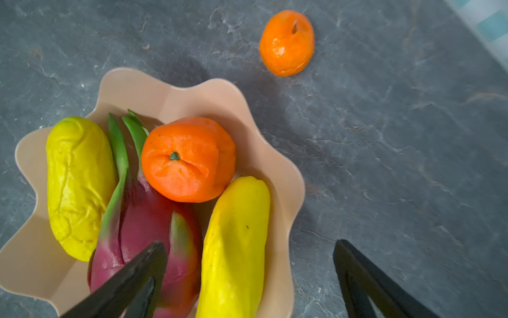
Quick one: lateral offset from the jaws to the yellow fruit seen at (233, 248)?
1.0 cm left.
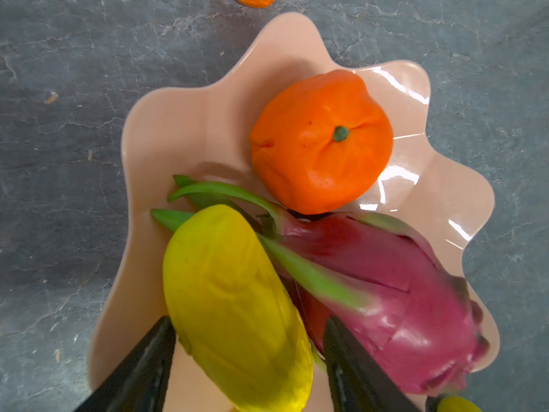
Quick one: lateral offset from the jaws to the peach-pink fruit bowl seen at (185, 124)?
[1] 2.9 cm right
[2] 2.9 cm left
2
